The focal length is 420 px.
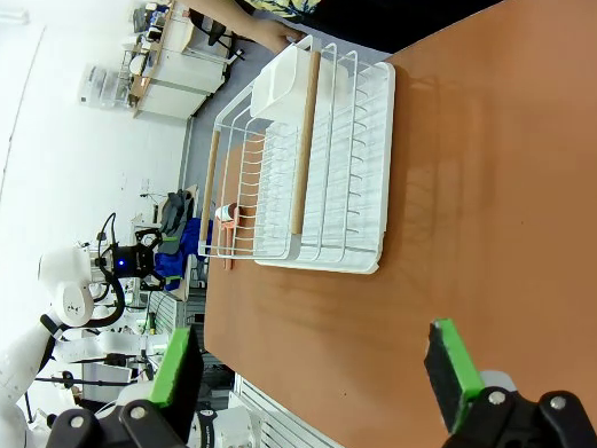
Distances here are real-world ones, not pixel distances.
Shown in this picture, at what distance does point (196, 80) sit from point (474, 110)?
4117mm

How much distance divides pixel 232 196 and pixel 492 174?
822 mm

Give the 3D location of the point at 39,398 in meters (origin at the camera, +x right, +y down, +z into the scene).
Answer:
(-2.448, 1.601, 3.111)

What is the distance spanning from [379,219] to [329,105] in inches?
10.38

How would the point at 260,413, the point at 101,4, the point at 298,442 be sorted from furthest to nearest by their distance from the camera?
the point at 101,4, the point at 260,413, the point at 298,442

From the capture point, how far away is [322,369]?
25.28 inches

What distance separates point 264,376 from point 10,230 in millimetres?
3991

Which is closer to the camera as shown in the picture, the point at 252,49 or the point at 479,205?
the point at 479,205

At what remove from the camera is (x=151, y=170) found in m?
4.432

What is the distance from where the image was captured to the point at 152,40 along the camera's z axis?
3793 millimetres

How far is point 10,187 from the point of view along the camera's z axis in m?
3.582

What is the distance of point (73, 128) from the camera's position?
3.989 metres

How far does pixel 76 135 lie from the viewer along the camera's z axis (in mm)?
3996

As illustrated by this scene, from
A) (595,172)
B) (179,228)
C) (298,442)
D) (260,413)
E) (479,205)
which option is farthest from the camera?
(179,228)

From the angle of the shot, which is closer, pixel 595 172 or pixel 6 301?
pixel 595 172

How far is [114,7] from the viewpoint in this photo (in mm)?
3877

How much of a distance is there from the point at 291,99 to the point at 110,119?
4.227 meters

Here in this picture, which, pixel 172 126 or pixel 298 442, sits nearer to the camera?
pixel 298 442

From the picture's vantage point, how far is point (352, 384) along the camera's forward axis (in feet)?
1.878

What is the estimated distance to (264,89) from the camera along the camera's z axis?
704 millimetres

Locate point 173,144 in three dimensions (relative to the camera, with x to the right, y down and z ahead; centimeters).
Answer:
(-144.1, -90.9, 457.9)

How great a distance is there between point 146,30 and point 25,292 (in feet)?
9.867

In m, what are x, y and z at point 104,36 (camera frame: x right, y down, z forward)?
(-2.306, -2.215, 4.193)
